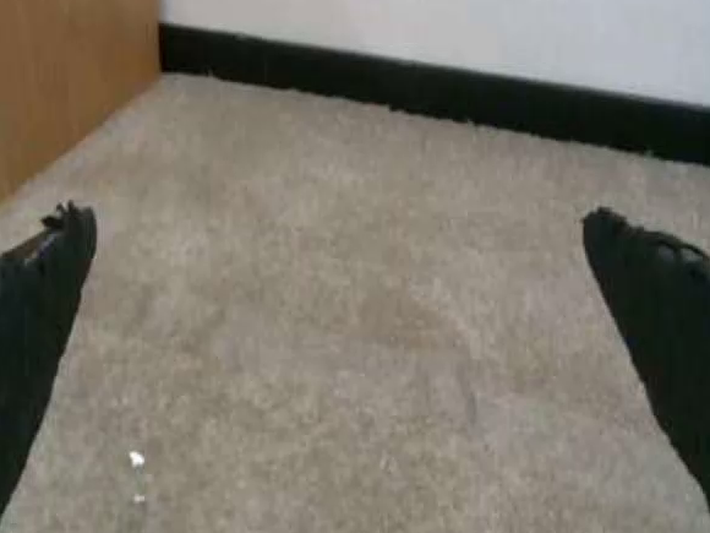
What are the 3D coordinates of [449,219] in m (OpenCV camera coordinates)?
(0.083, -0.032, 0.547)

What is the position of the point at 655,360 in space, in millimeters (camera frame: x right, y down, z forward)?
(52, 12, 111)

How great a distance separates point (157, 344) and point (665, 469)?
31.8cm

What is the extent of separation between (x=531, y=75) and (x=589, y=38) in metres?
0.063

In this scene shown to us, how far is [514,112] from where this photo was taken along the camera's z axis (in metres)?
0.689

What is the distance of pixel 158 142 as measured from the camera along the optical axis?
24.33 inches

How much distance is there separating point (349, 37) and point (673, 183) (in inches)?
14.36

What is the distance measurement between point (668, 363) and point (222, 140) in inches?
22.54

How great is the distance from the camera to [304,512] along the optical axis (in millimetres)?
320

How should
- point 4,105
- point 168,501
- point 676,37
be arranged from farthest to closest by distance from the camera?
point 676,37
point 4,105
point 168,501

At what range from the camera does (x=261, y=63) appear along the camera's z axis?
73.4cm

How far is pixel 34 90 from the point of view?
537 mm

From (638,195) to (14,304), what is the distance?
0.619 m

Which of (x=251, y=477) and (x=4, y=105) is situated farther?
(x=4, y=105)

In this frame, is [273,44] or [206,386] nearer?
[206,386]

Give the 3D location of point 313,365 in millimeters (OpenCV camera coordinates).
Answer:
(-29, 49, 399)

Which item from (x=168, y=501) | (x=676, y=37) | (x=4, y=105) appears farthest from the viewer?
(x=676, y=37)

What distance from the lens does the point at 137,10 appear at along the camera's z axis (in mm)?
686

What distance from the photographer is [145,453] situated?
0.335 metres

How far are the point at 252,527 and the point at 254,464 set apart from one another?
0.107 ft

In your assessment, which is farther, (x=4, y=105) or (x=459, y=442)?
(x=4, y=105)

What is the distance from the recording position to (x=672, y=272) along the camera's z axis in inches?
4.17

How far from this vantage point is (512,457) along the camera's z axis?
0.361m
